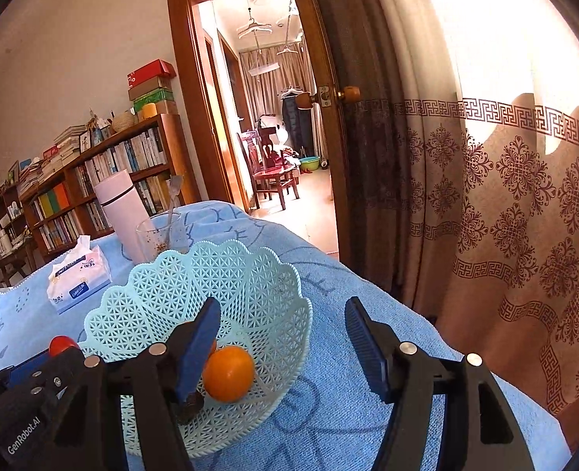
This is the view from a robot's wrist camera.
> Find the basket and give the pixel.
(221, 282)
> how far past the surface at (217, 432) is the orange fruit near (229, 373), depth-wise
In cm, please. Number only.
3.6
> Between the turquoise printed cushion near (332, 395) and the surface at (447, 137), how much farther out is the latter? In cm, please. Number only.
Not in this picture.
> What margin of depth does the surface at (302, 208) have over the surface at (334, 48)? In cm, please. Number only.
196.7
